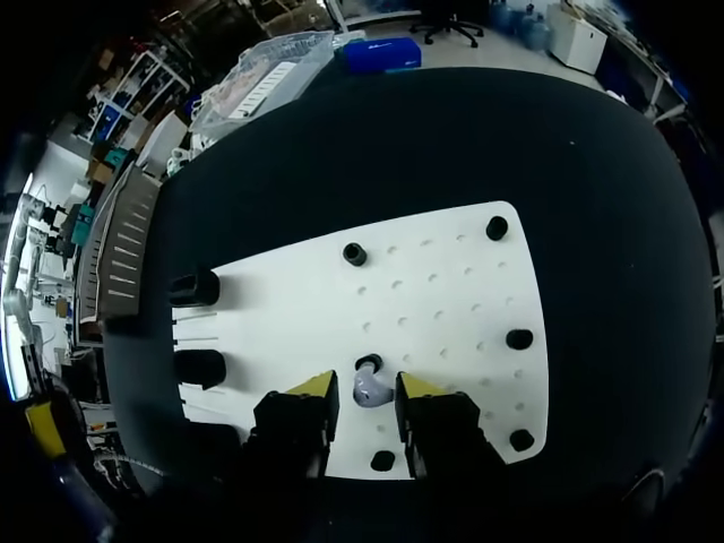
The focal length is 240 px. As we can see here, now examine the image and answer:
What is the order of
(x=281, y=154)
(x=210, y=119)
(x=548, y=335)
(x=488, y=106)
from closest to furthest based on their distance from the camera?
(x=548, y=335), (x=488, y=106), (x=281, y=154), (x=210, y=119)

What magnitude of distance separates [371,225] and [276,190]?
94 millimetres

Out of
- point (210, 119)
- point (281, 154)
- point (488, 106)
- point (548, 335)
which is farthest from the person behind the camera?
point (210, 119)

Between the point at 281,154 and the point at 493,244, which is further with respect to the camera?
the point at 281,154

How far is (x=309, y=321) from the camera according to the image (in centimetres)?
13.8

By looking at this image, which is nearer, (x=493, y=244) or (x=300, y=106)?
(x=493, y=244)

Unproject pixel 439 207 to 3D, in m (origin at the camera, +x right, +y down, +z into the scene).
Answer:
(0.045, -0.047, 0.137)

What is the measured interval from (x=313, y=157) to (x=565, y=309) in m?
0.210

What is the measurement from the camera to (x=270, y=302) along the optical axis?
0.148m

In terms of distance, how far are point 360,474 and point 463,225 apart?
0.536 ft

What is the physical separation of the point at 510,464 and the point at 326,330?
0.144 metres

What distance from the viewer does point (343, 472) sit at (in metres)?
0.117

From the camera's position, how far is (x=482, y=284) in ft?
0.382

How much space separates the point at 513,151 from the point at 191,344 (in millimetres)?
304

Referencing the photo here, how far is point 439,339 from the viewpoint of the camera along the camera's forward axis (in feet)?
0.386

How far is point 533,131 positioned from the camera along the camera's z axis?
127mm

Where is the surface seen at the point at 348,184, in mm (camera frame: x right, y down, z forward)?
(-13, -69, 156)

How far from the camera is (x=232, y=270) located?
0.162 m

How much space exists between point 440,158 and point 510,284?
0.095 m

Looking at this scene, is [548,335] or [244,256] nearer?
[548,335]

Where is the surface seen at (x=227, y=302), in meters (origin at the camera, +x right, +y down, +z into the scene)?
(-0.105, 0.014, 0.159)

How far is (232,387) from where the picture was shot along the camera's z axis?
0.481 ft

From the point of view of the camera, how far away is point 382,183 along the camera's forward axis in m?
0.150
